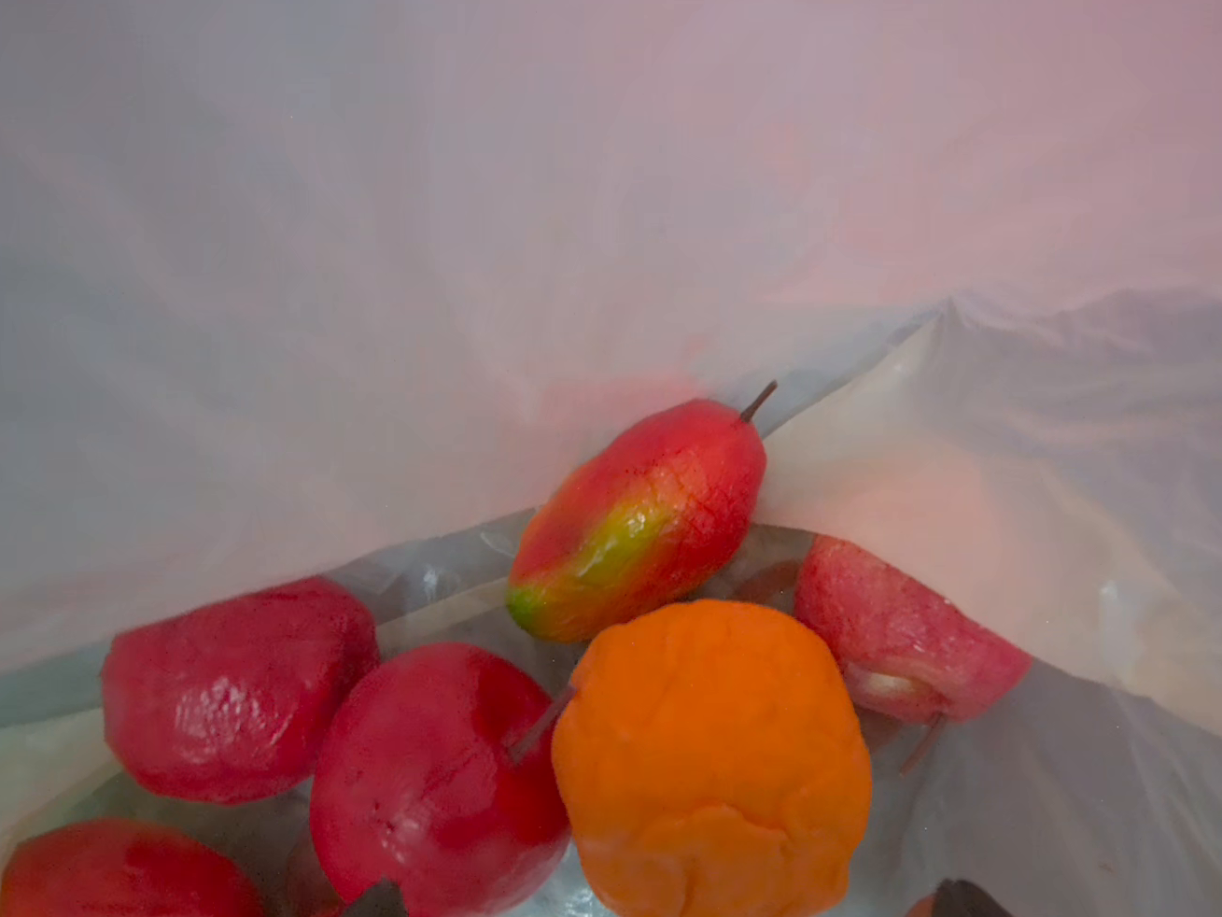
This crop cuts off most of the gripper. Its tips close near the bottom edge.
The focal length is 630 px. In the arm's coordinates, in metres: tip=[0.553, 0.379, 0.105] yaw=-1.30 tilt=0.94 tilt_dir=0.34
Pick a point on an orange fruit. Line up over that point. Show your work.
Orange fruit: pixel (665, 726)
Spot straight below the gripper: (697, 904)
Error right in the image ≈ -0.002 m
Error up in the image ≈ 0.029 m
Image right, in the arm's axes = (cos(yaw), sin(yaw)) = (cos(-1.30), sin(-1.30)) = (0.267, -0.964)
Image up, in the arm's axes = (-sin(yaw), cos(yaw)) = (0.964, 0.267)
Move = error right × image right + error up × image up = -0.002 × (0.267, -0.964) + 0.029 × (0.964, 0.267) = (0.027, 0.010) m
New position = tip + move = (0.553, 0.379) + (0.027, 0.010) = (0.580, 0.389) m
Distance to move = √(0.027² + 0.010²) = 0.029 m
Lined up to begin with (within 0.02 m)? 0.029 ≥ 0.02, so no
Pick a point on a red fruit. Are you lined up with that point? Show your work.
Red fruit: pixel (229, 684)
Spot straight below the gripper: (697, 904)
Error right in the image ≈ -0.113 m
Error up in the image ≈ 0.044 m
Image right, in the arm's axes = (cos(yaw), sin(yaw)) = (cos(-1.30), sin(-1.30)) = (0.267, -0.964)
Image up, in the arm's axes = (-sin(yaw), cos(yaw)) = (0.964, 0.267)
Move = error right × image right + error up × image up = -0.113 × (0.267, -0.964) + 0.044 × (0.964, 0.267) = (0.012, 0.121) m
New position = tip + move = (0.553, 0.379) + (0.012, 0.121) = (0.565, 0.500) m
Distance to move = √(0.012² + 0.121²) = 0.122 m
Lined up (within 0.02 m)? 0.122 ≥ 0.02, so no
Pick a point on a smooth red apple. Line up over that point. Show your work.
Smooth red apple: pixel (926, 668)
Spot straight below the gripper: (697, 904)
Error right in the image ≈ 0.062 m
Error up in the image ≈ 0.052 m
Image right, in the arm's axes = (cos(yaw), sin(yaw)) = (cos(-1.30), sin(-1.30)) = (0.267, -0.964)
Image up, in the arm's axes = (-sin(yaw), cos(yaw)) = (0.964, 0.267)
Move = error right × image right + error up × image up = 0.062 × (0.267, -0.964) + 0.052 × (0.964, 0.267) = (0.067, -0.046) m
New position = tip + move = (0.553, 0.379) + (0.067, -0.046) = (0.620, 0.333) m
Distance to move = √(0.067² + (-0.046)²) = 0.081 m
Lined up to begin with (within 0.02 m)? 0.081 ≥ 0.02, so no
